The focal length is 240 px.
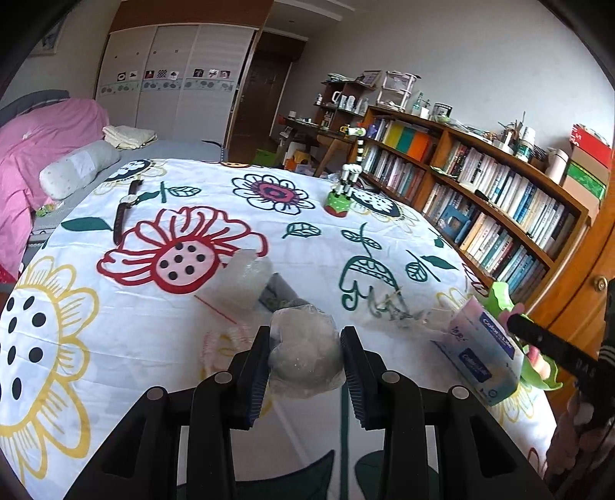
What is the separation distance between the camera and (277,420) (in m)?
0.142

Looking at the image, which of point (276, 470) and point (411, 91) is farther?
point (411, 91)

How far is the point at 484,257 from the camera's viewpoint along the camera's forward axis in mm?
862

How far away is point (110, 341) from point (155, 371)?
5.0cm

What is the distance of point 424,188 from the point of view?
1105 mm

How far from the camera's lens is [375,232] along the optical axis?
1.343 feet

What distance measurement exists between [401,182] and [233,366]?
150.3 centimetres

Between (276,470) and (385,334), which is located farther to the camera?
(385,334)

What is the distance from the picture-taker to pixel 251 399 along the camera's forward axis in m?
0.071

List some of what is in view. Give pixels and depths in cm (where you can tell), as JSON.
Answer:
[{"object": "clear-wrapped white ball", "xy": [304, 346]}, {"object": "floral quilt", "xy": [115, 315], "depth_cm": 15.2}]

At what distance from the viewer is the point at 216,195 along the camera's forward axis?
0.342m

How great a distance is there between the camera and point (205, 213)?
29.8 cm

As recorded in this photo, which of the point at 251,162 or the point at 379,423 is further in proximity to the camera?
the point at 251,162

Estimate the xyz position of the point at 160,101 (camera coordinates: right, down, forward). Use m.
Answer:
(-2.053, -2.333, 2.151)

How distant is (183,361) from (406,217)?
21.38 inches

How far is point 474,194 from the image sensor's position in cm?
83.1

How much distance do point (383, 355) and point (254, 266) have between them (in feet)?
0.482

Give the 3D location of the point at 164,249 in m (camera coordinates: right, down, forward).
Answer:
(-0.160, -0.023, 0.226)
